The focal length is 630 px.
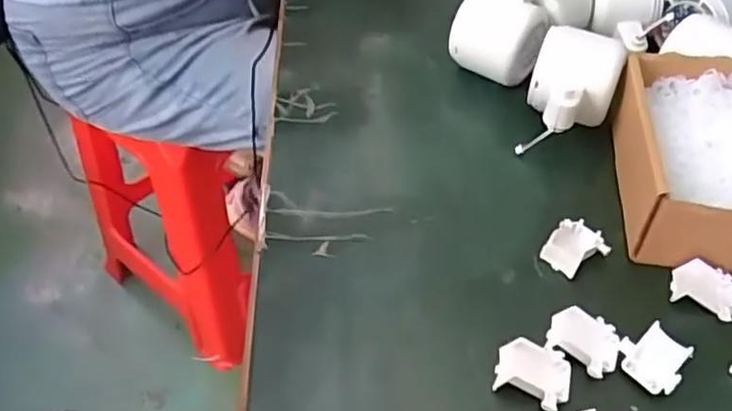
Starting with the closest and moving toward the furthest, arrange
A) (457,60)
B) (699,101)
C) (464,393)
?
(464,393)
(699,101)
(457,60)

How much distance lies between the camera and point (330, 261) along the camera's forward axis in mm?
336

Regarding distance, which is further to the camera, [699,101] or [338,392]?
[699,101]

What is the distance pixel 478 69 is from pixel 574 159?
0.10 meters

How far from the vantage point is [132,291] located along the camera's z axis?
49.42 inches

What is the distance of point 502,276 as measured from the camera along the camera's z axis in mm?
334

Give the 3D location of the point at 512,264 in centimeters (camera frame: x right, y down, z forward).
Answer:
(8.0, 3.2, 33.8)

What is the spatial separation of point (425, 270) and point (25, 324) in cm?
119.2

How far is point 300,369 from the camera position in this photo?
0.30 m

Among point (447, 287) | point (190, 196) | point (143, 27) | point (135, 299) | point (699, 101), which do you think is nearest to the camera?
point (447, 287)

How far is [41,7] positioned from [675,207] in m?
0.66

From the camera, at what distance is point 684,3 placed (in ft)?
1.46

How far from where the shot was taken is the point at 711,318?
311 millimetres

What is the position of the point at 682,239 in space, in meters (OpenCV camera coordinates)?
(0.163, 0.017, 0.312)

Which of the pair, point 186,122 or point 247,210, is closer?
point 186,122

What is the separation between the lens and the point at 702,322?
0.31 meters

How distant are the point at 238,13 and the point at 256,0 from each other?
0.03 metres

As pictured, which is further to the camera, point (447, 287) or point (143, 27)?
point (143, 27)

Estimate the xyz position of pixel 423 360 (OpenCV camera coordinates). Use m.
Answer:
(0.028, 0.073, 0.301)

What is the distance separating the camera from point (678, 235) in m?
0.31

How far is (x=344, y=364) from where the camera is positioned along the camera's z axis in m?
0.30

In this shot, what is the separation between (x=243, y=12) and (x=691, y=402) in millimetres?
640

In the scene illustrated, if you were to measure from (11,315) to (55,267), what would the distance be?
0.362ft
